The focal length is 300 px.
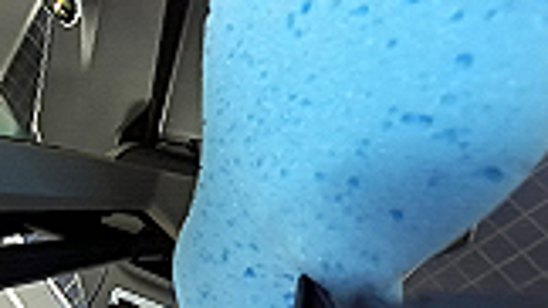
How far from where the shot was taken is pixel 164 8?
1.343 feet

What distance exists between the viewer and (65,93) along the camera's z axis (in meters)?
0.45

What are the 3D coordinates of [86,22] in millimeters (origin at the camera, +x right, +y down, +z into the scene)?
(-285, -200, 442)

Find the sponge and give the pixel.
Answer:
(373, 137)

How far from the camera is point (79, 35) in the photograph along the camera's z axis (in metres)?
0.45

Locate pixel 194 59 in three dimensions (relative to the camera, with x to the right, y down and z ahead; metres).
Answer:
(-0.113, -0.135, 0.419)

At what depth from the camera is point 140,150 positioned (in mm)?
359

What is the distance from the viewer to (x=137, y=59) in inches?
16.53

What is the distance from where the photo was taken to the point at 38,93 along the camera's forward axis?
47.4 centimetres

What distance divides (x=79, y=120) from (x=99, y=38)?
0.13 m

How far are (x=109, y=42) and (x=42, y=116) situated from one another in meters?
0.18

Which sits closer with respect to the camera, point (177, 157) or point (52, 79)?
point (177, 157)

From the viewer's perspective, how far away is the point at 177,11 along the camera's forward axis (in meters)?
0.43

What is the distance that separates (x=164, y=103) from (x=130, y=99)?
0.05 metres

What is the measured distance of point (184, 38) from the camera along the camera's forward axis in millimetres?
425

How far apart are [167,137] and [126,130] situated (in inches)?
2.49
